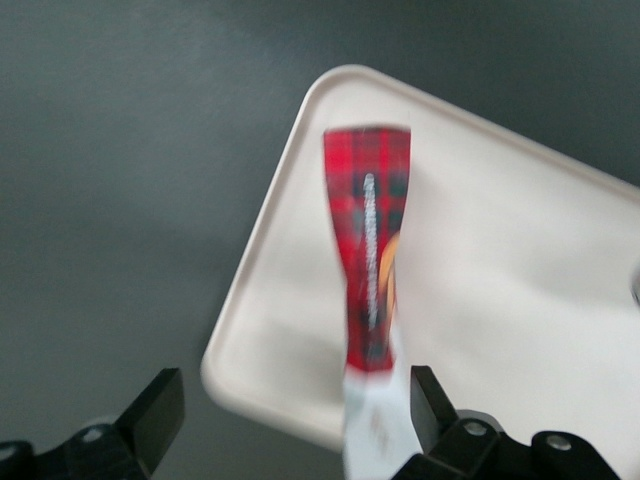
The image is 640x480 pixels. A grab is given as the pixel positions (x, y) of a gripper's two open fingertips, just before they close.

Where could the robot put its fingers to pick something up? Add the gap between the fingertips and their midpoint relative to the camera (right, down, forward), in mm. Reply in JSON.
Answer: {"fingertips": [[245, 208], [281, 226]], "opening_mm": 29, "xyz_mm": [-43, -20, 285]}

